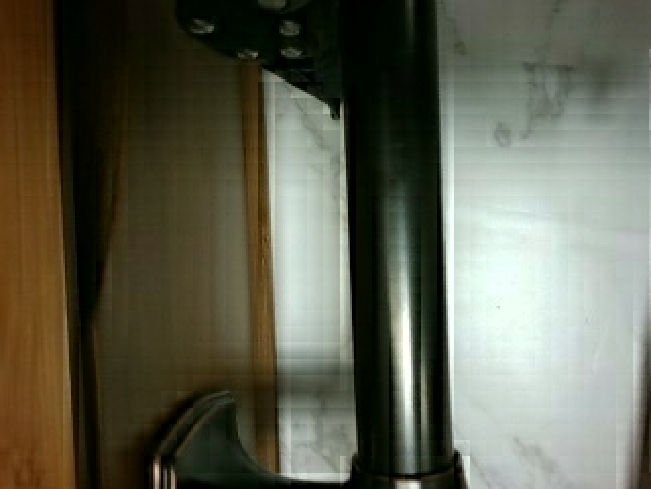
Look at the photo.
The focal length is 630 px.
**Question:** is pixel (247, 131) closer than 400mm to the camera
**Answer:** yes

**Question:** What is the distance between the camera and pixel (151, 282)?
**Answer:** 128mm

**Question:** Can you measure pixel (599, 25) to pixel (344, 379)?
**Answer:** 144mm

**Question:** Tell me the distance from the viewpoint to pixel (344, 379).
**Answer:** 214mm

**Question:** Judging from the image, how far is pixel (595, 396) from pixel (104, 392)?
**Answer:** 159mm

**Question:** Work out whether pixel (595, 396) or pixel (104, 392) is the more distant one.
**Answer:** pixel (595, 396)

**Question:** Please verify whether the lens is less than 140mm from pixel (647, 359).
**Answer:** no

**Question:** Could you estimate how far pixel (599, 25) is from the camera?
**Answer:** 198mm

